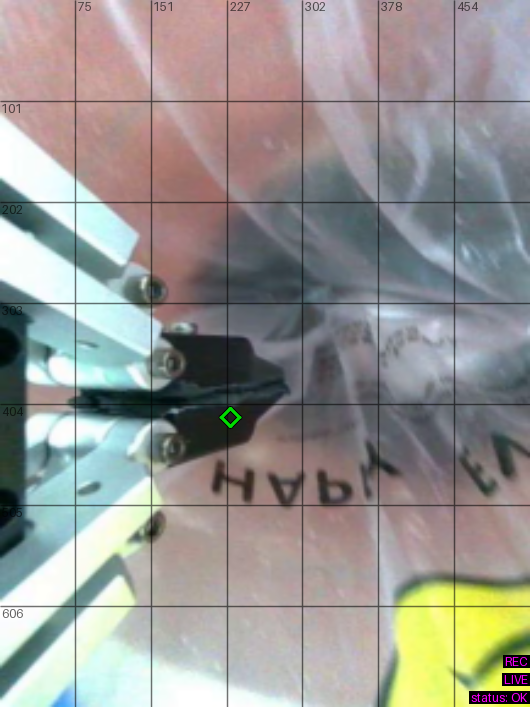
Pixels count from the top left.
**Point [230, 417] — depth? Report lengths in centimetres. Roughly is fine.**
11 centimeters

